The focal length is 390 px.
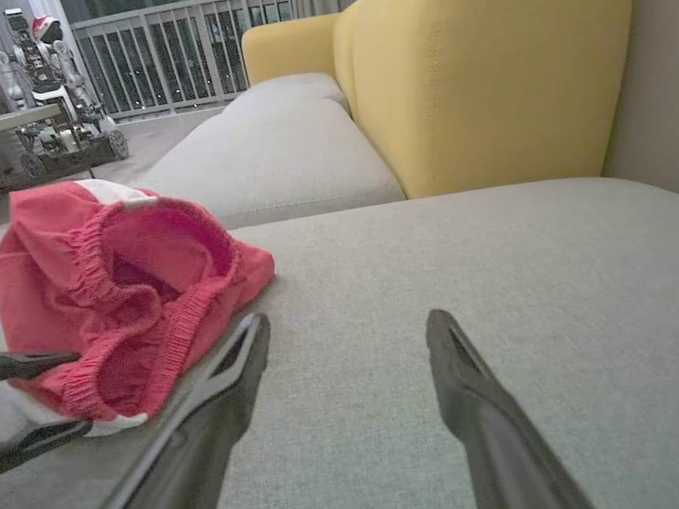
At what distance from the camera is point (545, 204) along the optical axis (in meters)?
0.399

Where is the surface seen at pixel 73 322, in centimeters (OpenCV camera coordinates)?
(-15.4, 3.9, 22.6)

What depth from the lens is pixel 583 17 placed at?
1.632ft

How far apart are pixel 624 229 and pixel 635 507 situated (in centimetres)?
25.1

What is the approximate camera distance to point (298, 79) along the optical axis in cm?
216.5

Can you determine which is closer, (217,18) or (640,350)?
(640,350)

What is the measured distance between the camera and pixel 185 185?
2.317 ft

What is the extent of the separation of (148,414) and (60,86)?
299.1 cm

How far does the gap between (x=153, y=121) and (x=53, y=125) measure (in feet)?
3.547

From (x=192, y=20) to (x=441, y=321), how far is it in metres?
3.951

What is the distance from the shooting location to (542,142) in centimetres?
57.3

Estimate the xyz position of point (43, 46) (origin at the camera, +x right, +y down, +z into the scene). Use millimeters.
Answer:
(-1810, -1278, 2349)

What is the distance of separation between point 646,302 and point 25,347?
0.381 metres

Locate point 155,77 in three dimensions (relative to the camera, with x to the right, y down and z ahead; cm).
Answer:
(-162.5, -156.8, 347.0)

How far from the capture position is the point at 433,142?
59.1 cm

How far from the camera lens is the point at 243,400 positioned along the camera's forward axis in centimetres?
8.7

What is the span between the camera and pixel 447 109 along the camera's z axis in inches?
22.03

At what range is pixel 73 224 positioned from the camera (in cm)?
22.5

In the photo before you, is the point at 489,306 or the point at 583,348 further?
the point at 489,306

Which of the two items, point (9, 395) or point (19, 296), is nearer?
point (19, 296)

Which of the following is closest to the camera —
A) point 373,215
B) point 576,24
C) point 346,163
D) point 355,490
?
point 355,490

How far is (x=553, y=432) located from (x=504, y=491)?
6.28 inches

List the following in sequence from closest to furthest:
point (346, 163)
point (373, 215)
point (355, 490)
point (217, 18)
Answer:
point (355, 490)
point (373, 215)
point (346, 163)
point (217, 18)
